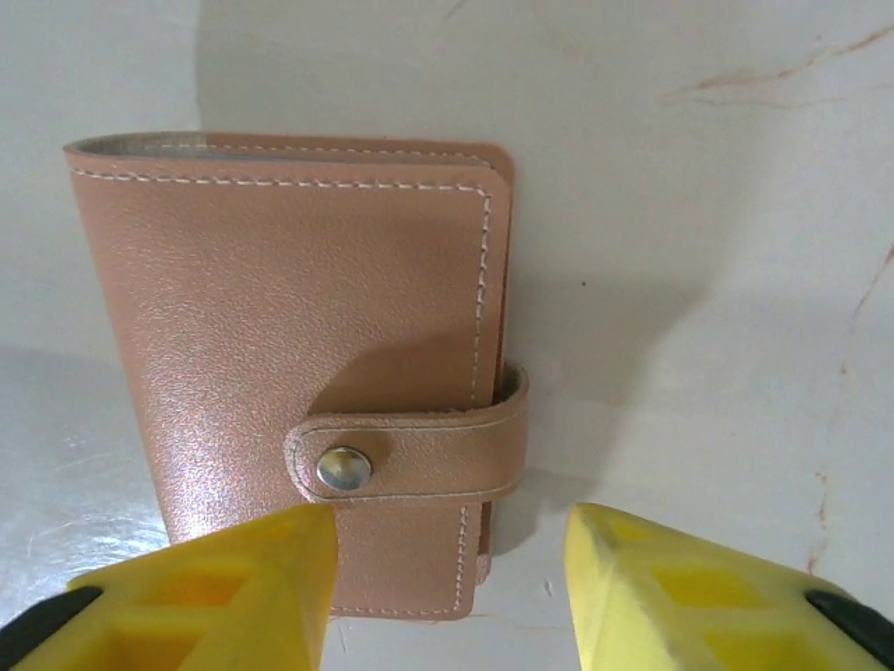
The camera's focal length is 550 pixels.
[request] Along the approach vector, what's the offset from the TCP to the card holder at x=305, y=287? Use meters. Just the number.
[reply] 0.013
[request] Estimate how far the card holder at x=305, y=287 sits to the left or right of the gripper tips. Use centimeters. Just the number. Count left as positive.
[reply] +2.4
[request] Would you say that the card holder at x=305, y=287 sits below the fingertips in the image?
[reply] no
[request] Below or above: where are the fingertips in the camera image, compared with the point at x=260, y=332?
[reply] below
